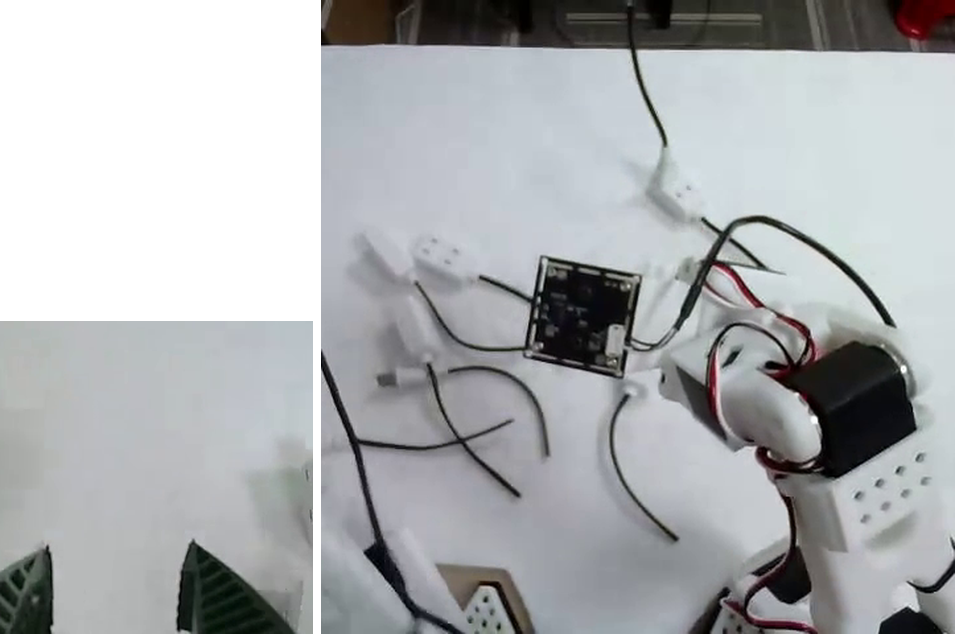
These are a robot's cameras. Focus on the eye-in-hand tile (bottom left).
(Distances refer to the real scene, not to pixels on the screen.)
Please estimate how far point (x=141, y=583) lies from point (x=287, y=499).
Approximately 9.1 cm
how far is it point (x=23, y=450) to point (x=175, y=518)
Approximately 8.5 cm
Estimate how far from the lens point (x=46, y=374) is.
Approximately 31.1 cm
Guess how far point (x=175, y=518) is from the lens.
Approximately 29.3 cm
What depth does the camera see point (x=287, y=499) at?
Approximately 31.2 cm
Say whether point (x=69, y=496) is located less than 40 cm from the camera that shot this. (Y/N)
Y
